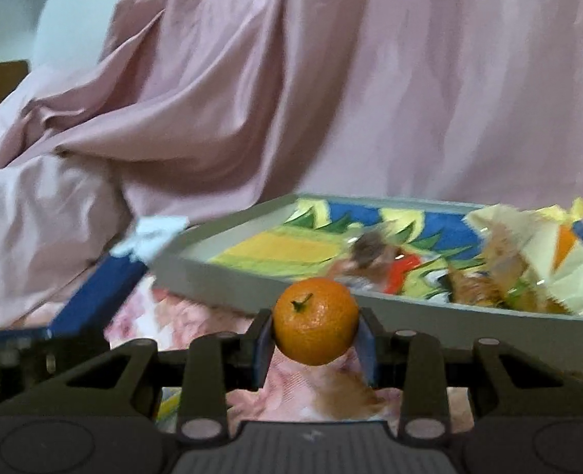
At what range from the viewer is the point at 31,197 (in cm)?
37.7

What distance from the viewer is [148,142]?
0.433 metres

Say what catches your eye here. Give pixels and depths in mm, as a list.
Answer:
- yellow wrapper [560,270]: 165 mm

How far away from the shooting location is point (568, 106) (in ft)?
1.195

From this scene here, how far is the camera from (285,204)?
488mm

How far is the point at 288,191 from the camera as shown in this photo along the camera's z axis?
1.834ft

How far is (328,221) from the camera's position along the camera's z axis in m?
0.469

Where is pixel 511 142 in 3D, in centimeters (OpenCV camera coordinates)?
(27.9, -11.9, 41.4)

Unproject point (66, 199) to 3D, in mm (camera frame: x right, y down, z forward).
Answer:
(-283, -44, 414)

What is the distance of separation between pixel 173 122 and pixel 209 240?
16.1 centimetres

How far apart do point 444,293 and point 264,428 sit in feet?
0.784

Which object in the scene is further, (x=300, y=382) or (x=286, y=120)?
(x=286, y=120)

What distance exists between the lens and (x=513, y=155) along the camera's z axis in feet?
1.377

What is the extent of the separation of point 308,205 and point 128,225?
0.262 m

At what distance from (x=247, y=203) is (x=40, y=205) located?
28.1cm

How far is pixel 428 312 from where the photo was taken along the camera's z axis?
187 mm

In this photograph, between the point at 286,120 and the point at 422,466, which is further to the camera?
the point at 286,120

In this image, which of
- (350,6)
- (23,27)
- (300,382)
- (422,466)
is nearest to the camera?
(422,466)
